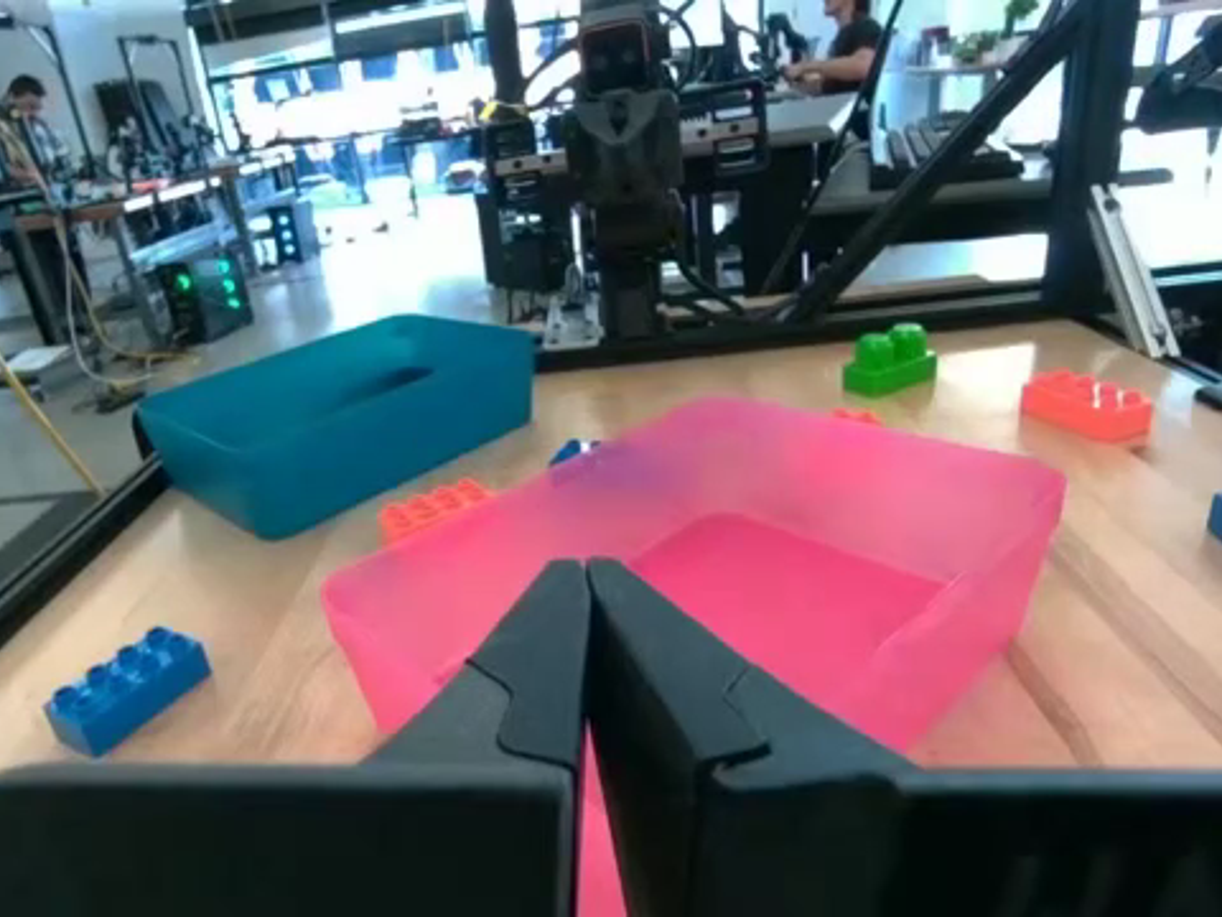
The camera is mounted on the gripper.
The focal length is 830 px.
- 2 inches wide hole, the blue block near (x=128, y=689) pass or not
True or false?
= true
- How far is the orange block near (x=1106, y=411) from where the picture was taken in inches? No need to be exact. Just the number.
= 19
